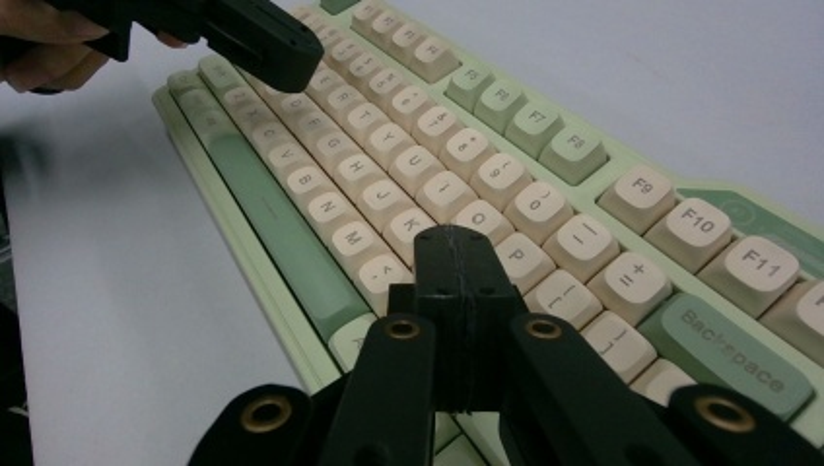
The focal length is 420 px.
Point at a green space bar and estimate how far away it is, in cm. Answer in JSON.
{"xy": [331, 299], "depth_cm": 13.8}
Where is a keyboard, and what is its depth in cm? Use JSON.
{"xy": [416, 142], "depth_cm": 17.7}
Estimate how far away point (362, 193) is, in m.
0.161
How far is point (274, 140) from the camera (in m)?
0.187
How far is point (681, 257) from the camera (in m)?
0.126
